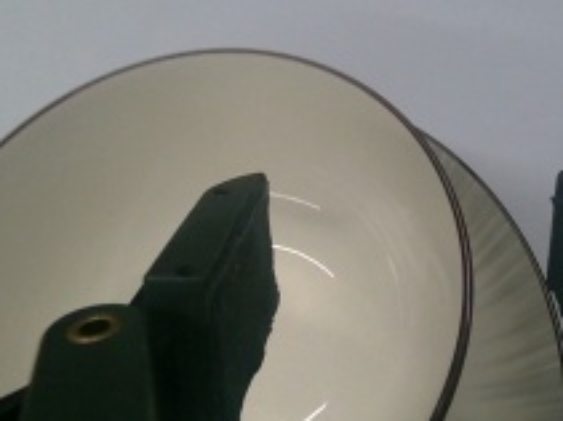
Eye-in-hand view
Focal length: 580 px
From this vantage point, how far off is the spot at (201, 390)?
The camera is 7.4 cm from the spot at (201, 390).
Where in the image can you see a plate?
(518, 390)
Compared with the spot at (182, 83), is the spot at (548, 35) closer to the camera?
no
